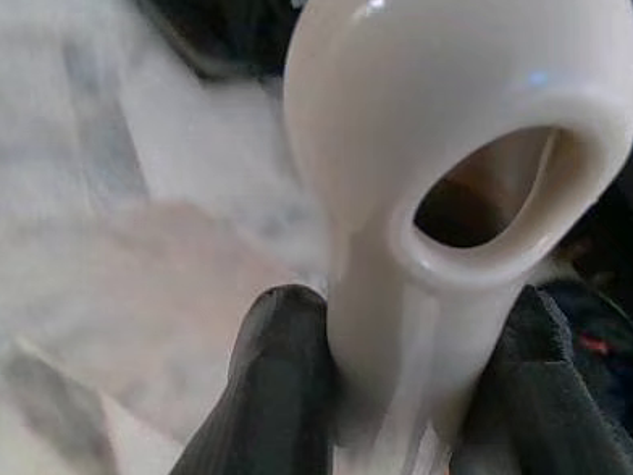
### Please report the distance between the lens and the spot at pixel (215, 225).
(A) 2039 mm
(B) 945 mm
B

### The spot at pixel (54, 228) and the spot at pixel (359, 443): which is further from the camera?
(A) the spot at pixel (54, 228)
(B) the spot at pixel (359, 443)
A

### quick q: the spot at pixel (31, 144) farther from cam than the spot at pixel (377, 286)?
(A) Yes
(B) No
A

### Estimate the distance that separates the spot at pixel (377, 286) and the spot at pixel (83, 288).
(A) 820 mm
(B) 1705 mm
A

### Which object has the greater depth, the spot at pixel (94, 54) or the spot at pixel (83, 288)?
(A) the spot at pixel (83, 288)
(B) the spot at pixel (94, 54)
B

